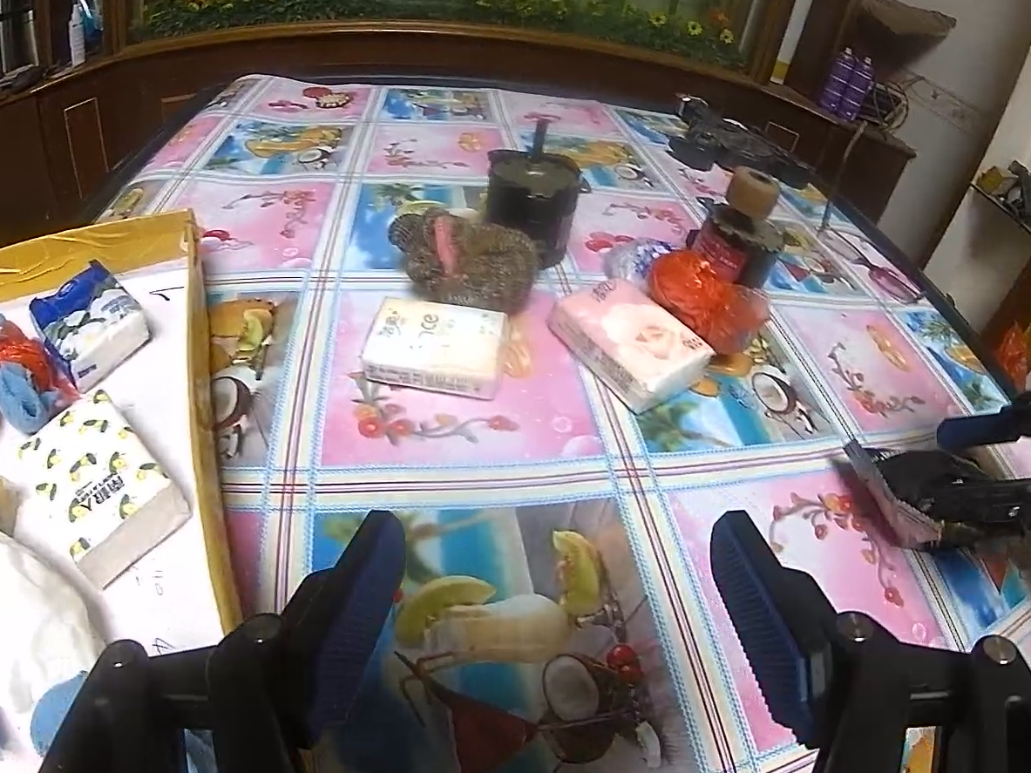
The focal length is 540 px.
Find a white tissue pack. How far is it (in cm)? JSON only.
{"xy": [430, 359], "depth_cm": 24.6}
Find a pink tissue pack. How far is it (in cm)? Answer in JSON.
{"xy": [630, 346], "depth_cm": 27.0}
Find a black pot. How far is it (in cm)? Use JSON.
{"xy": [534, 198], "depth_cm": 30.6}
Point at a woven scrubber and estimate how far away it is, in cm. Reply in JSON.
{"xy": [469, 259], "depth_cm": 27.8}
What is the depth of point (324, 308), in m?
0.28
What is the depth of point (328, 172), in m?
0.40
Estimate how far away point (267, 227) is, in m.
0.33
